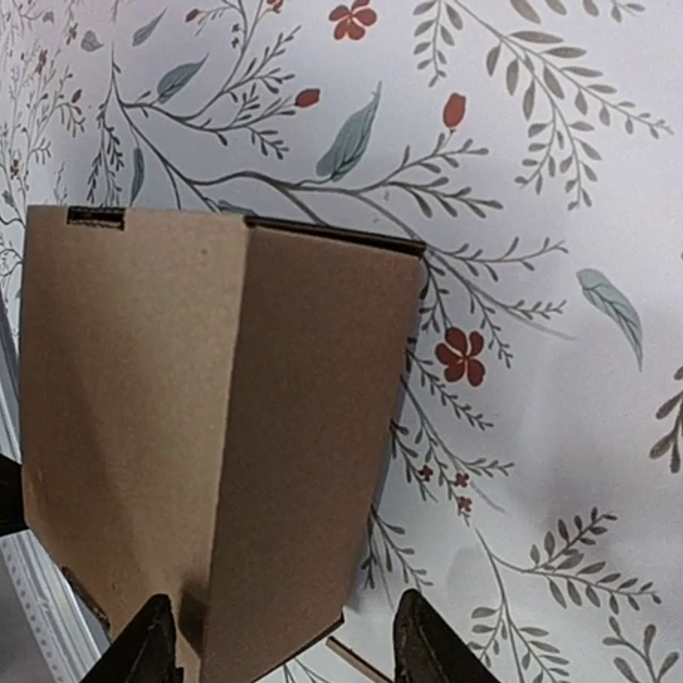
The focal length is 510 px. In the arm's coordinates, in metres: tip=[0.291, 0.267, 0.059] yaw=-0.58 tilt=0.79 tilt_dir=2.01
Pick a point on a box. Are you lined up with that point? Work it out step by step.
Box: at (213, 358)
Where the gripper would land, going straight down: (404, 536)
Offset right in the image ≈ 0.000 m
Offset up in the image ≈ 0.053 m
Image right, in the arm's axes = (cos(yaw), sin(yaw)) = (cos(-0.58), sin(-0.58)) = (0.836, -0.548)
Image up, in the arm's axes = (-sin(yaw), cos(yaw)) = (0.548, 0.836)
Move = offset right · image right + offset up · image up = 0.000 · (0.836, -0.548) + 0.053 · (0.548, 0.836) = (0.029, 0.044) m
Target = tip + move = (0.291, 0.267) + (0.029, 0.044) = (0.320, 0.311) m
Length of the move = √(0.029² + 0.044²) = 0.053 m
Lined up (within 0.02 m)? 0.053 ≥ 0.02, so no
